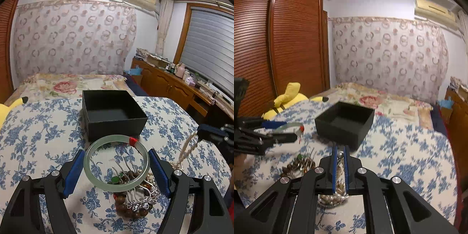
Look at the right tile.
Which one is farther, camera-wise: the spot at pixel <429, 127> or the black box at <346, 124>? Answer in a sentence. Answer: Between the spot at pixel <429, 127> and the black box at <346, 124>, the one lying at greater depth is the spot at pixel <429, 127>.
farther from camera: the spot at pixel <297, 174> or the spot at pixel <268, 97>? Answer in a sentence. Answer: Of the spot at pixel <297, 174> and the spot at pixel <268, 97>, the one sitting further away is the spot at pixel <268, 97>.
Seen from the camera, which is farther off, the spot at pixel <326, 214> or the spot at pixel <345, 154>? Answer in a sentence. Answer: In terms of distance to the camera, between the spot at pixel <326, 214> and the spot at pixel <345, 154> the larger belongs to the spot at pixel <326, 214>.
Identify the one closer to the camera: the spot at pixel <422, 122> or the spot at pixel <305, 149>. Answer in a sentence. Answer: Comparing the spot at pixel <422, 122> and the spot at pixel <305, 149>, the smaller distance from the camera belongs to the spot at pixel <305, 149>.
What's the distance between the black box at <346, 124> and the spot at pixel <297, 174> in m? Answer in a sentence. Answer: A straight line from the black box at <346, 124> to the spot at pixel <297, 174> would be 0.216 m long.
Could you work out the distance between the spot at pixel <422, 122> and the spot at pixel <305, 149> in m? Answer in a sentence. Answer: Measured point to point, the spot at pixel <422, 122> and the spot at pixel <305, 149> are 0.997 m apart.
